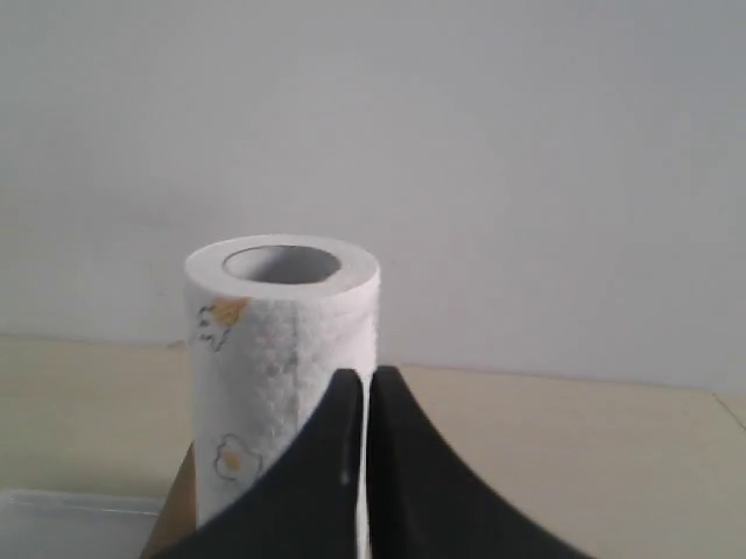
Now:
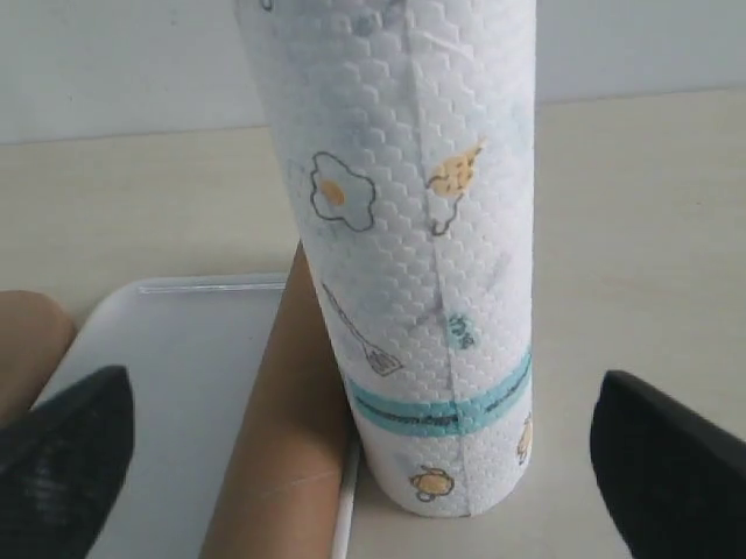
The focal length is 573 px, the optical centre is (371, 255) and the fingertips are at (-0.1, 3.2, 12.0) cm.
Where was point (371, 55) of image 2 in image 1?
[274, 386]
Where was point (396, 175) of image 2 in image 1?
[278, 456]
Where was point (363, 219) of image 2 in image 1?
[249, 482]
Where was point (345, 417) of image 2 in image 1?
out of view
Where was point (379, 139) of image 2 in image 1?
[271, 432]
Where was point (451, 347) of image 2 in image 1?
out of view
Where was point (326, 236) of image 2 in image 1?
[220, 491]
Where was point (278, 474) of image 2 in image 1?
out of view
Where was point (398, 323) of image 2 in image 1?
out of view
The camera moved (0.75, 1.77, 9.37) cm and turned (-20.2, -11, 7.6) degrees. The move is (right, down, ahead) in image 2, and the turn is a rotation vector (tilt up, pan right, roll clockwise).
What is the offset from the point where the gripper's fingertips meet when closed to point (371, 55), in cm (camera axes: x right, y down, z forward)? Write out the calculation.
Same point in image 1: (274, 386)
Lens distortion: small
Corrected for the turn = (274, 386) rotated by (20.2, 11, -7.6) degrees = (391, 185)
Parallax in y = 185 - 55 = 130 px
Pixels from centre = 185 - 255 = -70 px
Depth = (focal length × move down - pixels from centre × move ahead) / parallax = (573 × 1.77 - (-70) × 9.37) / 130 = (1014.21 - (-655.9)) / 130 = 1670.11 / 130 = 12.8 cm
Right of the camera = (x - centre x) × depth / focal length = (371 - 371) × 12.8 / 573 = 0.0 cm
Down from the camera = (y - centre y) × depth / focal length = (55 - 255) × 12.8 / 573 = -4.5 cm
From the fingertips = (right, down, depth) - fingertips = (0.0, -4.5, 12.8) - (-0.1, 3.2, 12.0) = (0.1, -7.7, 0.8) cm
Would the fingertips close on that exact spot? no
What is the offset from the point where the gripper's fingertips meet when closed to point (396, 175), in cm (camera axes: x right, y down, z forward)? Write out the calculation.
Same point in image 1: (278, 456)
Lens distortion: small
Corrected for the turn = (278, 456) rotated by (20.2, 11, -7.6) degrees = (404, 248)
Parallax in y = 248 - 175 = 73 px
Pixels from centre = 248 - 255 = -7 px
Depth = (focal length × move down - pixels from centre × move ahead) / parallax = (573 × 1.77 - (-7) × 9.37) / 73 = (1014.21 - (-65.59)) / 73 = 1079.8 / 73 = 14.8 cm
Right of the camera = (x - centre x) × depth / focal length = (396 - 371) × 14.8 / 573 = 0.6 cm
Down from the camera = (y - centre y) × depth / focal length = (175 - 255) × 14.8 / 573 = -2.1 cm
From the fingertips = (right, down, depth) - fingertips = (0.6, -2.1, 14.8) - (-0.1, 3.2, 12.0) = (0.7, -5.3, 2.8) cm
Would the fingertips close on that exact spot? no
